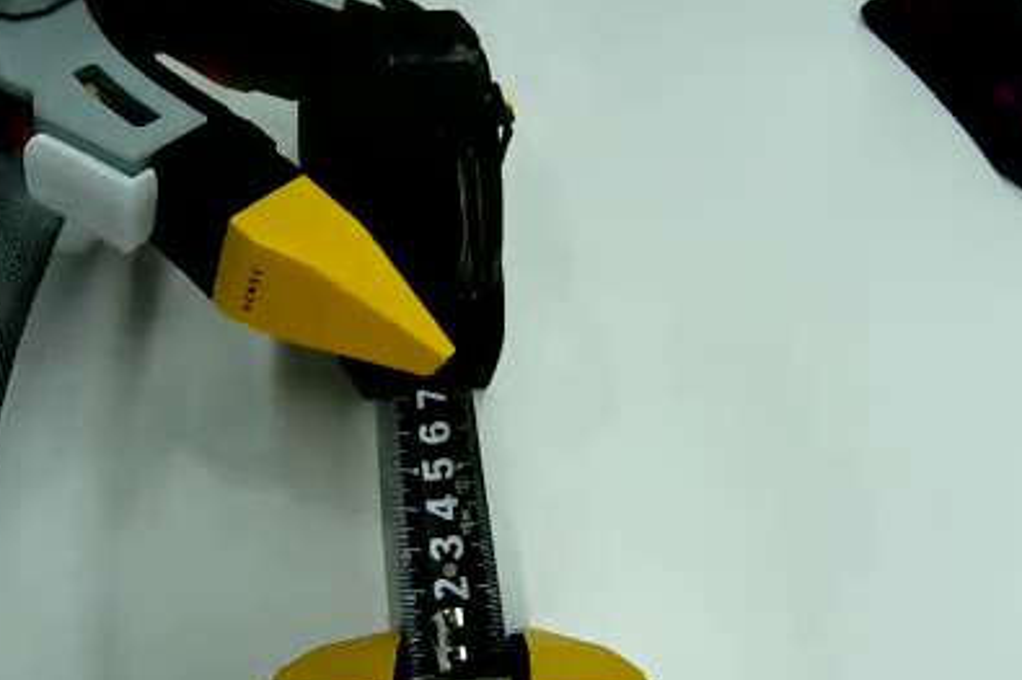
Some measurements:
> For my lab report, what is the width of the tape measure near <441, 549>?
2.3 cm
